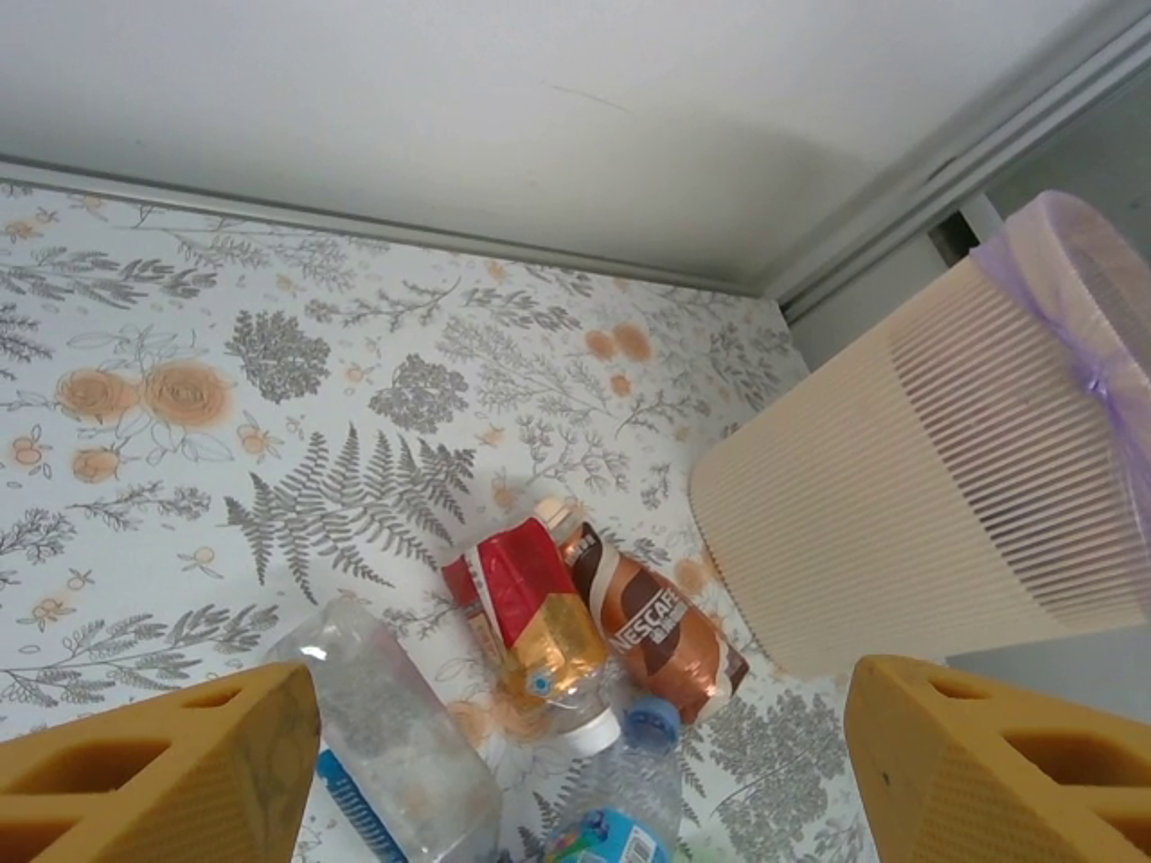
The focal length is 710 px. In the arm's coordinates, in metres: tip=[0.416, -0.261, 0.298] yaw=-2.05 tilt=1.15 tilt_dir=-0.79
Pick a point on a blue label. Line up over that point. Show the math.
Blue label: pixel (608, 836)
Spot straight below the gripper: (198, 850)
Error right in the picture: about 0.165 m
Error up in the picture: about 0.008 m
Picture right, in the arm's axes = (cos(yaw), sin(yaw)) = (cos(-2.05), sin(-2.05)) = (-0.461, -0.887)
Picture up, in the arm's axes = (-sin(yaw), cos(yaw)) = (0.887, -0.461)
Move = error right * picture right + error up * picture up = 0.165 * (-0.461, -0.887) + 0.008 * (0.887, -0.461) = (-0.069, -0.150) m
Goal = tip + move = (0.416, -0.261) + (-0.069, -0.150) = (0.347, -0.411) m
Distance to move = sqrt((-0.069)^2 + (-0.150)^2) = 0.165 m
Lined up to begin with (within 0.02 m)? 0.165 >= 0.02, so no
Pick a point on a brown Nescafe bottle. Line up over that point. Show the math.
Brown Nescafe bottle: pixel (677, 655)
Spot straight below the gripper: (198, 850)
Error right in the picture: about 0.225 m
Error up in the picture: about 0.105 m
Picture right, in the arm's axes = (cos(yaw), sin(yaw)) = (cos(-2.05), sin(-2.05)) = (-0.461, -0.887)
Picture up, in the arm's axes = (-sin(yaw), cos(yaw)) = (0.887, -0.461)
Move = error right * picture right + error up * picture up = 0.225 * (-0.461, -0.887) + 0.105 * (0.887, -0.461) = (-0.011, -0.248) m
Goal = tip + move = (0.416, -0.261) + (-0.011, -0.248) = (0.405, -0.509) m
Distance to move = sqrt((-0.011)^2 + (-0.248)^2) = 0.248 m
Lined up to begin with (within 0.02 m)? 0.248 >= 0.02, so no
